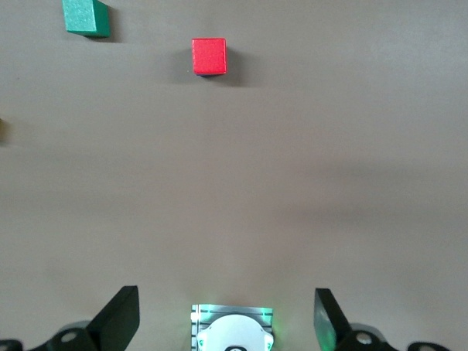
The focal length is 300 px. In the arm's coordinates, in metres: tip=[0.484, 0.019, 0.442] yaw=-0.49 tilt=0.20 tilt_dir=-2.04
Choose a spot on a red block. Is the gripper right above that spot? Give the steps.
Red block: at (210, 56)
Going straight down, the gripper lands at: (240, 148)
Error right in the picture ≈ -0.043 m
Error up in the picture ≈ 0.159 m
Picture right, in the arm's axes = (cos(yaw), sin(yaw)) = (cos(-0.49), sin(-0.49)) = (0.882, -0.471)
Picture up, in the arm's axes = (-sin(yaw), cos(yaw)) = (0.471, 0.882)
Move = error right × picture right + error up × picture up = -0.043 × (0.882, -0.471) + 0.159 × (0.471, 0.882) = (0.037, 0.160) m
Target = tip + move = (0.484, 0.019) + (0.037, 0.160) = (0.521, 0.179) m
Length of the move = √(0.037² + 0.160²) = 0.164 m
Lined up (within 0.02 m)? 0.164 ≥ 0.02, so no
